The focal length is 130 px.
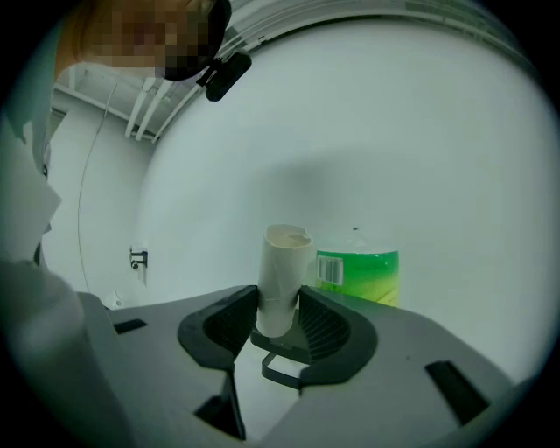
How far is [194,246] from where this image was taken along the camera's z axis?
0.330m

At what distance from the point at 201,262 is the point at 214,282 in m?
0.068

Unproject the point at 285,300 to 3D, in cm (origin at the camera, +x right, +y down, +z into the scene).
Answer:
(0.7, 6.6, 9.9)

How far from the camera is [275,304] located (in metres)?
0.100

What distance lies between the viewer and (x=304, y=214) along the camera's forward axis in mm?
208

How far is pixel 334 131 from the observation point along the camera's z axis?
0.207m

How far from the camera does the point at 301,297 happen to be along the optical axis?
0.098 metres

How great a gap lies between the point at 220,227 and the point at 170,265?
322 millimetres

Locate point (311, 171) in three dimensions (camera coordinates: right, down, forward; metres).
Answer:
(0.058, -0.084, 0.216)

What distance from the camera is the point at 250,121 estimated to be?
0.327m

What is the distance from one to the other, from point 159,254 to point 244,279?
50.8 cm

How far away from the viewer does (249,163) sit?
0.943ft

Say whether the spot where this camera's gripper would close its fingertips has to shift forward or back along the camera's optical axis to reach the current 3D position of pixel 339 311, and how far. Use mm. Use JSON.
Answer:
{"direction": "back", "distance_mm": 47}

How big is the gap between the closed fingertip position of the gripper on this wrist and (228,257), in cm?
18.7

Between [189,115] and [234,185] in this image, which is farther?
[189,115]

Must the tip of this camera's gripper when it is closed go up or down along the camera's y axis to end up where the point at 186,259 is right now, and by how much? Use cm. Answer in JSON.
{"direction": "down", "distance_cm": 6.3}

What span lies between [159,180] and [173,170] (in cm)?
24.7

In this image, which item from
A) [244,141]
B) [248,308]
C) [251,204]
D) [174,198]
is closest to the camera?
[248,308]

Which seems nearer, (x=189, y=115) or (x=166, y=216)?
(x=166, y=216)

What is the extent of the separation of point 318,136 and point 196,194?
37.5 centimetres

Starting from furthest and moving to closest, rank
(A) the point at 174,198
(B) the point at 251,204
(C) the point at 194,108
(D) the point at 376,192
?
(C) the point at 194,108 → (A) the point at 174,198 → (B) the point at 251,204 → (D) the point at 376,192

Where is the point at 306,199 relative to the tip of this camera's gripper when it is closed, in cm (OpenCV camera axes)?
(5.5, -8.9, 10.5)

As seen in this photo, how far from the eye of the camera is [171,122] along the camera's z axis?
110.5 cm

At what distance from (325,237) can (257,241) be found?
121 mm

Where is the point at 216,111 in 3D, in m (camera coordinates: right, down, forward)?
(-0.282, -0.505, 0.473)

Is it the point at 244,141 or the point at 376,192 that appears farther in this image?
the point at 244,141

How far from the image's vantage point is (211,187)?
1.117ft
